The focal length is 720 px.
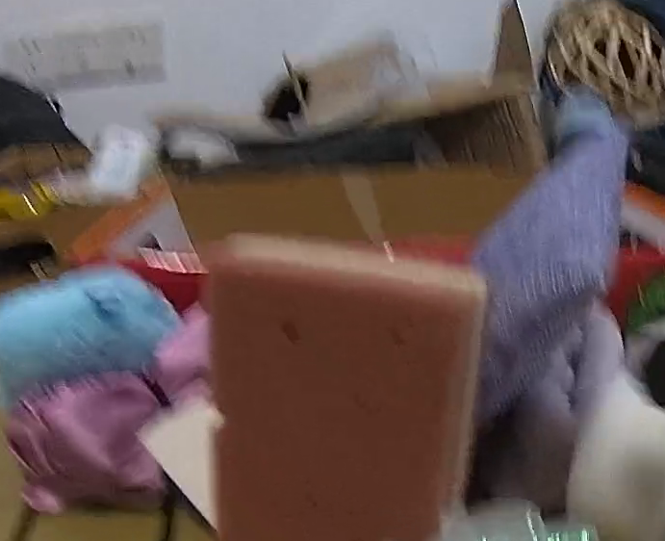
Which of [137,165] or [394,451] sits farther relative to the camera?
[137,165]

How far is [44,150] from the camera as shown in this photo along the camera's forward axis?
0.779 m

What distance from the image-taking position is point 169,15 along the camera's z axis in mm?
1040

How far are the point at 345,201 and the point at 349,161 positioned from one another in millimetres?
75

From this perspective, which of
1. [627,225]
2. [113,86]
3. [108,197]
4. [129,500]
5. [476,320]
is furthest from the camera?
[113,86]

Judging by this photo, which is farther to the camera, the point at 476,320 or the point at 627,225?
the point at 627,225

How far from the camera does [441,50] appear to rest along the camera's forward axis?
1.081m

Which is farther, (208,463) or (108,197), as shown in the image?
(108,197)

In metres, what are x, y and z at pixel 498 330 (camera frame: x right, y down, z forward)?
(0.048, 0.017, 0.205)

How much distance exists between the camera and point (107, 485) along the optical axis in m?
0.245

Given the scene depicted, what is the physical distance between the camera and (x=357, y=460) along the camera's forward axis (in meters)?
0.185

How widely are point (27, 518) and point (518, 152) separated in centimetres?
60.8

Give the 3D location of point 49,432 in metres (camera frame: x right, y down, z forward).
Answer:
(-0.104, 0.054, 0.242)

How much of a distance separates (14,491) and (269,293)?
0.166 metres

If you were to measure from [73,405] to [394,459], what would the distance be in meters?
0.127

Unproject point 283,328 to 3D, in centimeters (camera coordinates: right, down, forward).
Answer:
(-1.3, 1.5, 18.4)

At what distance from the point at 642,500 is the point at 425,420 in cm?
7.9

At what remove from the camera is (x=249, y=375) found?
0.621 feet

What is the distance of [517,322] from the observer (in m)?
0.203

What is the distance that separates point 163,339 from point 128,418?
0.037 meters

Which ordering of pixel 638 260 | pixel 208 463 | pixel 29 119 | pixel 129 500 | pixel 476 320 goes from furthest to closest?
pixel 29 119
pixel 638 260
pixel 129 500
pixel 208 463
pixel 476 320

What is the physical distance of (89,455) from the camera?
241mm

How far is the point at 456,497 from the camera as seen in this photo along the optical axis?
184mm
